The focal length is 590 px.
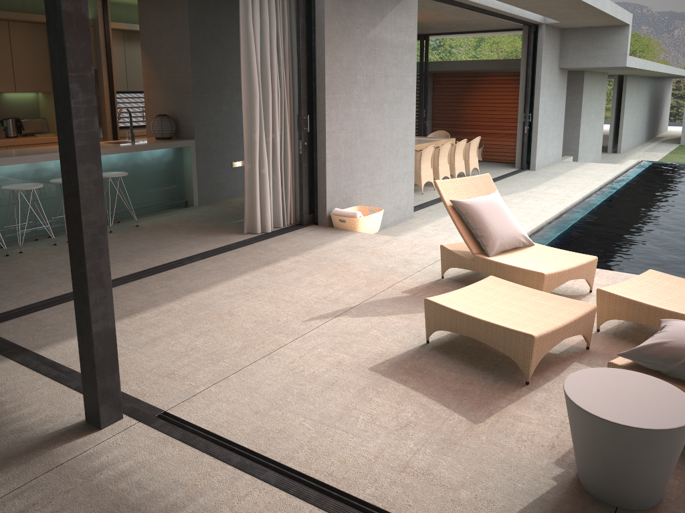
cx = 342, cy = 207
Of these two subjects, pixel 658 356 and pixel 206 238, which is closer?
pixel 658 356

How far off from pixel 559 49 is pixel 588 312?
40.0 feet

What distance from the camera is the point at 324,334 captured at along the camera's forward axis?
12.7ft

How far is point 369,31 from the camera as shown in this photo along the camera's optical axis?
23.6 feet

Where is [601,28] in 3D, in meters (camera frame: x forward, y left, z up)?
(13.67, -5.98, 4.14)

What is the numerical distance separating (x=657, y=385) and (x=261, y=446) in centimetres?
170

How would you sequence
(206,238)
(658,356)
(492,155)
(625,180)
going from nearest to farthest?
(658,356) → (206,238) → (625,180) → (492,155)

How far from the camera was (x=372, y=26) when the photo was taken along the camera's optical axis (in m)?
7.24

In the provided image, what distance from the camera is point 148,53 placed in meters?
8.14

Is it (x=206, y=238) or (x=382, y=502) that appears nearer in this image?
(x=382, y=502)

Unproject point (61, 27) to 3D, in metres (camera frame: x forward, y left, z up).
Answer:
(2.41, 1.15, 0.74)

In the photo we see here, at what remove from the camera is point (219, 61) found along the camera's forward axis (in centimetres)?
812

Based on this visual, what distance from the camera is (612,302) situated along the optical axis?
378 centimetres

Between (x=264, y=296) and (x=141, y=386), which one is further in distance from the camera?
(x=264, y=296)

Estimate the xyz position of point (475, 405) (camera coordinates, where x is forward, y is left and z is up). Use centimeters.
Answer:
(300, -68, -101)

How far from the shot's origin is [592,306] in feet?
11.7

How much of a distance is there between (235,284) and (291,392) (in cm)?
188

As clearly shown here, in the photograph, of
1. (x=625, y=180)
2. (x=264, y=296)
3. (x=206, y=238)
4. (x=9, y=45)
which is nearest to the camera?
(x=264, y=296)

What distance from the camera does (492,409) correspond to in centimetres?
297

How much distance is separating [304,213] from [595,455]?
4892mm

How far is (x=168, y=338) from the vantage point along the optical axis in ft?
12.6

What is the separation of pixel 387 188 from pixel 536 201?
331 centimetres

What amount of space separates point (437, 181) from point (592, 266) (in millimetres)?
1369
